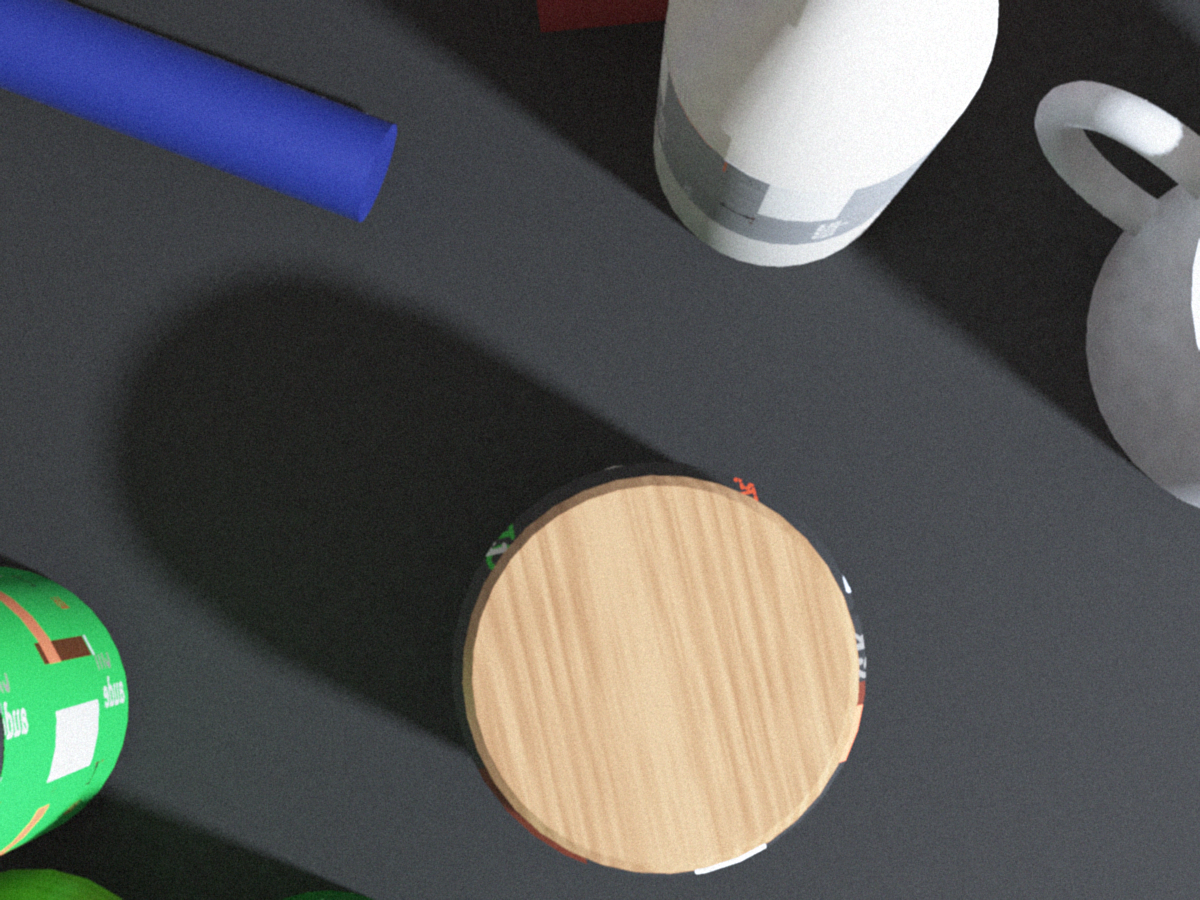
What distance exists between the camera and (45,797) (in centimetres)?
48.0

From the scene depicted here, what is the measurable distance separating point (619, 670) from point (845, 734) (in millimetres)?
45

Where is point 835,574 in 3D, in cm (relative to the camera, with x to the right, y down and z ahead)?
(4.7, 2.5, 46.2)

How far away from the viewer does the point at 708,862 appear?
0.442 m

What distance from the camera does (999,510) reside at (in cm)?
55.4

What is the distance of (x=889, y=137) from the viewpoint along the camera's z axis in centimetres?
41.0

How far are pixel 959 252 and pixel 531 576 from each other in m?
0.167

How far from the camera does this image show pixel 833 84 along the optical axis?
39.0cm

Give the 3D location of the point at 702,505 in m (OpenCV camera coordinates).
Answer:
(0.020, 0.011, 0.444)

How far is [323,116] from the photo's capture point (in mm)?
535

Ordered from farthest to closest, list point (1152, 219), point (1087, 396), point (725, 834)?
point (1087, 396) > point (1152, 219) > point (725, 834)

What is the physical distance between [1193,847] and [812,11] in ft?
0.883

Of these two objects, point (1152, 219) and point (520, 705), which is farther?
point (1152, 219)

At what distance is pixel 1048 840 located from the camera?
550 mm

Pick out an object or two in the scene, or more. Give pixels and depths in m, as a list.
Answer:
- jar [658,669]: 0.443 m

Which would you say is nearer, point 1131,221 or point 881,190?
point 881,190

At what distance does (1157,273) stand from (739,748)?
5.47 inches

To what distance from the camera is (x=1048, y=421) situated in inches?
21.84
